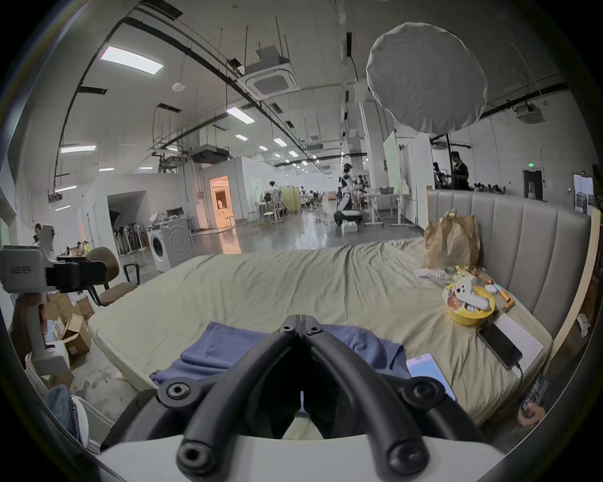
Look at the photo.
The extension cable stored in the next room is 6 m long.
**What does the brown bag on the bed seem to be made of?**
Brown paper

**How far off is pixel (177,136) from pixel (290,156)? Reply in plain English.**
Close to 15.6 feet.

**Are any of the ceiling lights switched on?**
Yes, several are on.

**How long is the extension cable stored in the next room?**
The extension cable is 6 m long.

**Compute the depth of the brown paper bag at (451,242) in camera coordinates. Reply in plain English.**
Estimated at 1.9 feet.

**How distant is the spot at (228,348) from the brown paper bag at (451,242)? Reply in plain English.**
About 3.0 feet, straight-line.

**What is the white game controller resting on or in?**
The white controller is in a round yellow container.

